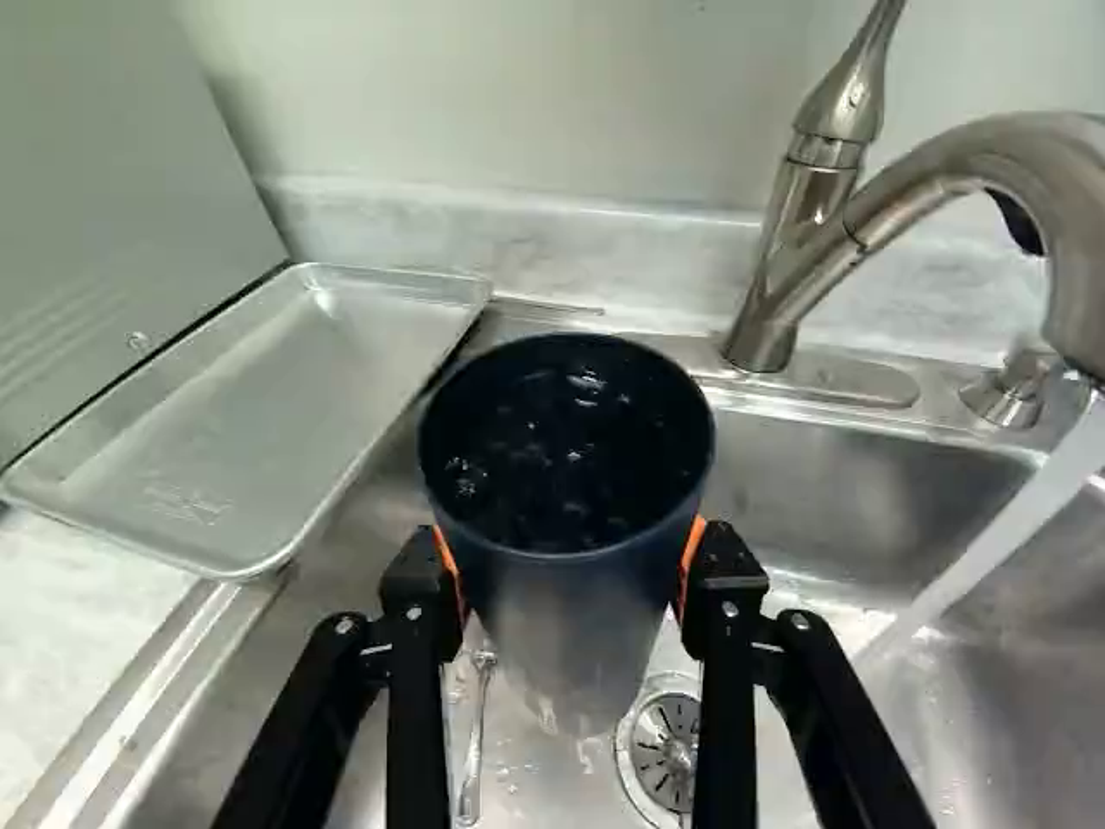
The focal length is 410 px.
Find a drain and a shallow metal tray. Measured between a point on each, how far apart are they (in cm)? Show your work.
Drain: at (667, 752), depth: about 34.9 cm
Shallow metal tray: at (240, 434), depth: about 28.8 cm
Difference in the image plane: about 41.7 cm
Depth difference = 34.9 - 28.8 = 6.1 cm
Straight-line distance = sqrt(difference in the image plane^2 + depth difference^2) = sqrt(41.7^2 + 6.1^2) = 42.1 cm
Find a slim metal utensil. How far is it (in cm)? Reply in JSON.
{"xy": [477, 734], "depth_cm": 34.4}
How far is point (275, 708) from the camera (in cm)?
9.6
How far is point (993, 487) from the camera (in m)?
0.29
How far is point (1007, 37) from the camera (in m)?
0.25
